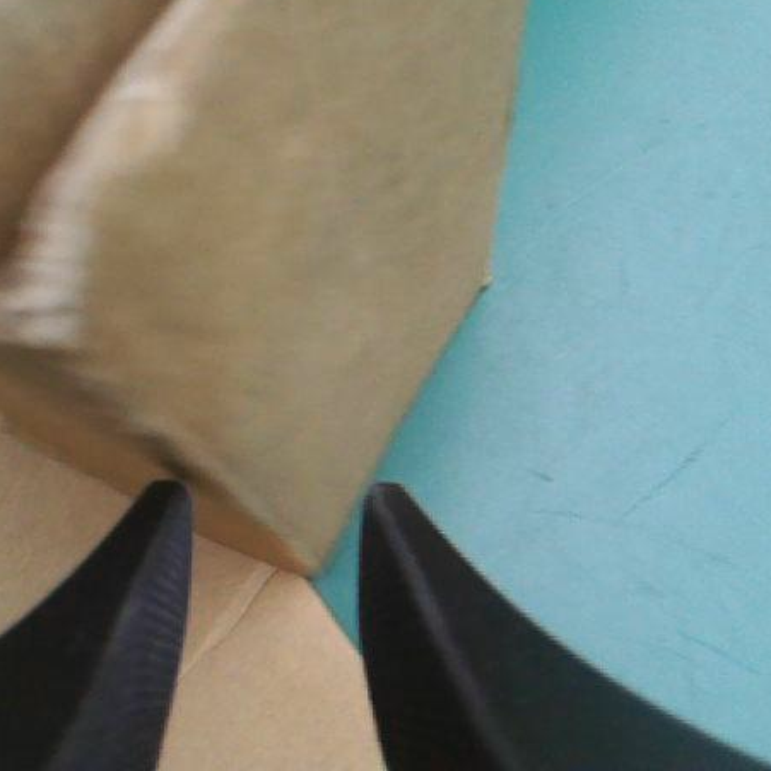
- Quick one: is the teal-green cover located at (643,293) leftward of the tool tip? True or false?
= false
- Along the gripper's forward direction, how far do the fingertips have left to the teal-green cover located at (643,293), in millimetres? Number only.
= 126
